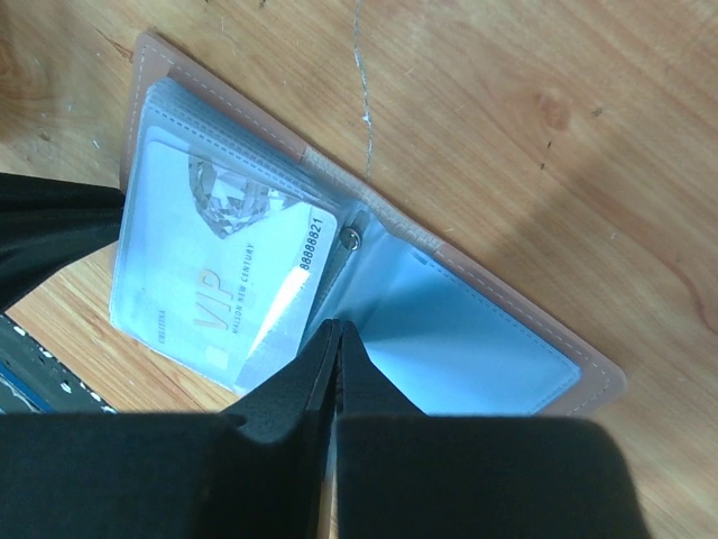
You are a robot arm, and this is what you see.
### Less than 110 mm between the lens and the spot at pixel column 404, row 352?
no

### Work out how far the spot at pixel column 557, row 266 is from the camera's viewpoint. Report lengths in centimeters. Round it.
about 12 cm

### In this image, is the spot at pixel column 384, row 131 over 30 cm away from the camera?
no

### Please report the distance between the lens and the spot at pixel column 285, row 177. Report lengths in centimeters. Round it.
about 12 cm

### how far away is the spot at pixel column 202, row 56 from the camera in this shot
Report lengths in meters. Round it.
about 0.13 m

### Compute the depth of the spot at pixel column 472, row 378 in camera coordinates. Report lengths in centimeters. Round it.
about 14 cm

